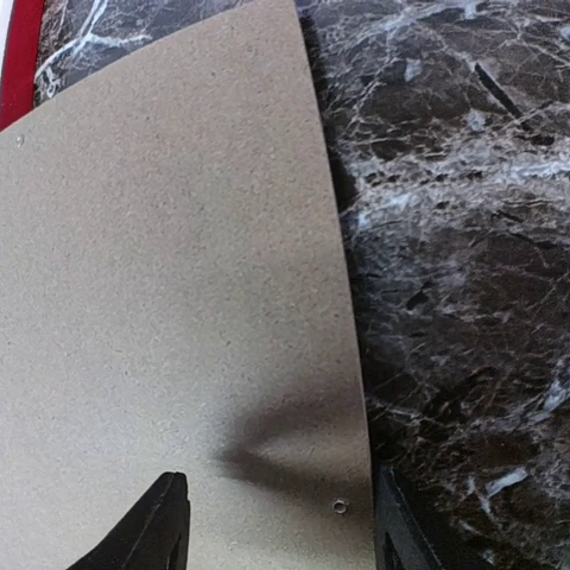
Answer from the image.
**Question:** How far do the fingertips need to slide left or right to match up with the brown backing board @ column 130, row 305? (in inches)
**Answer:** left by 1.7

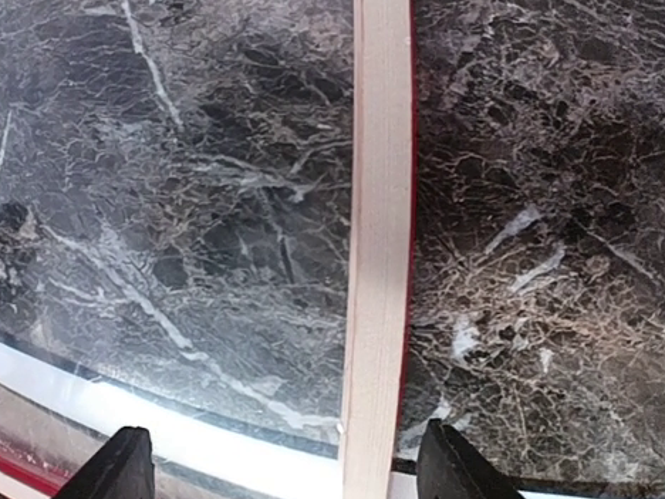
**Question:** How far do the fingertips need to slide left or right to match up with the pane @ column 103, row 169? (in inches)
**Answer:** left by 3.1

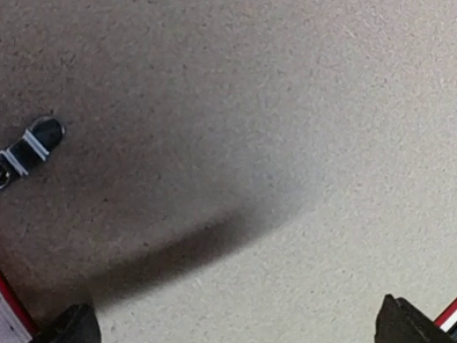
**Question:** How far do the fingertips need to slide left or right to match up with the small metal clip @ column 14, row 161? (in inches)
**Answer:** left by 2.0

